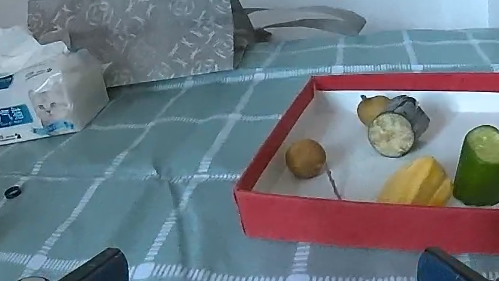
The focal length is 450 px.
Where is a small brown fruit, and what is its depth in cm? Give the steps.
Position in the image: (306, 157)
Edge pixels: (284, 159), (326, 159)
Span in pixels = 326 - 284 = 42 px
Physical span ≈ 2.8 cm
Distance from the camera = focal length · physical span / span in pixels = 450 · 2.8 / 42 = 30.0 cm
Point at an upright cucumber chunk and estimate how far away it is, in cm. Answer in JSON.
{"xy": [483, 165], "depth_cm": 23.8}
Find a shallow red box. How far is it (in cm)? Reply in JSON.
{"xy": [489, 222], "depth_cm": 20.4}
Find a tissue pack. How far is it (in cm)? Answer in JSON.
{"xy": [38, 99], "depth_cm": 43.5}
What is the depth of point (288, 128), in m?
0.337
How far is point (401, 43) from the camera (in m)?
0.571
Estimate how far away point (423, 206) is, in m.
0.236
